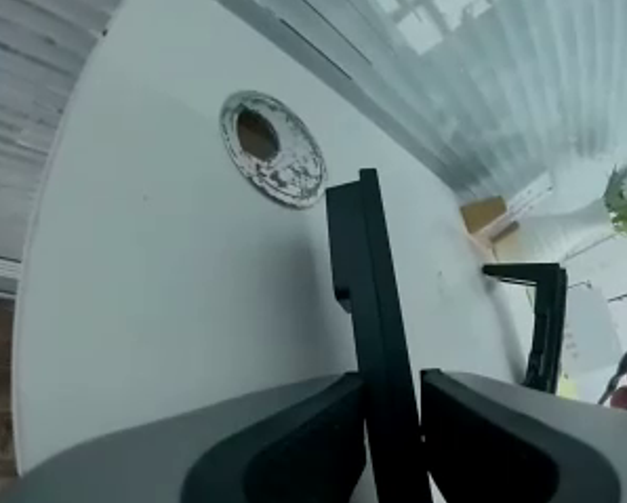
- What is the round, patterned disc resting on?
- The white table.
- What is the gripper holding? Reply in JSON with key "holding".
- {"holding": "long black bar-shaped piece"}
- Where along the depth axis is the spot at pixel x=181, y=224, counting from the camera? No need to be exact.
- 11 cm.
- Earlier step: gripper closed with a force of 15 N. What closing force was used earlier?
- The gripper closed with a force of 15 N.
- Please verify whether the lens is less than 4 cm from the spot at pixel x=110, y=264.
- No.
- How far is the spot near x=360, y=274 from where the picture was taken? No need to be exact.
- 11 cm.
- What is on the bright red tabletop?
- The tabletop is white, not red; a round coaster-like disc is on it.
